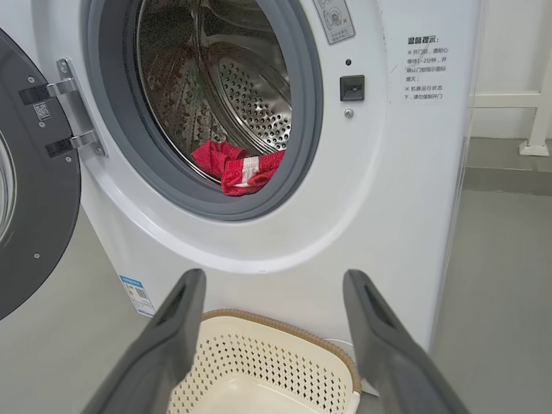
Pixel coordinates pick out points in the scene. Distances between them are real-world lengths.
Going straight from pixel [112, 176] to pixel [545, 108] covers 1.047 metres.
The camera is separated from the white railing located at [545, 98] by 0.907 metres.
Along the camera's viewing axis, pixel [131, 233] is 0.580 metres out.
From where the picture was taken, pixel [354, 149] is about 0.348 metres away.
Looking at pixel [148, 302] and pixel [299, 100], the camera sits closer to pixel [299, 100].
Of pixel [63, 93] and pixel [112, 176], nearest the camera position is pixel [63, 93].
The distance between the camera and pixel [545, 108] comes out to 0.919 metres.
